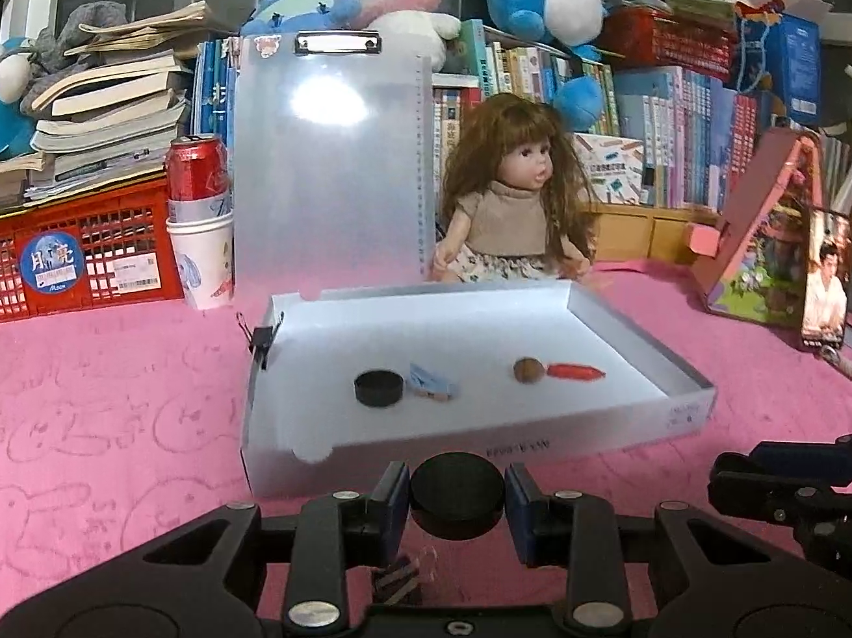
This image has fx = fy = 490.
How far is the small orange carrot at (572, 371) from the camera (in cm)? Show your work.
Real span ≈ 4.7 cm
Endpoints: (547, 369), (605, 375)
Span in the image = sqrt((605 - 547)^2 + (375 - 369)^2) = 58 px
Depth = focal length * real span / span in the image = 490 * 4.7 / 58 = 39.7 cm
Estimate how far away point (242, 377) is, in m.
0.35
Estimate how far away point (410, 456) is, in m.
0.25
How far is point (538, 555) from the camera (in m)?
0.10
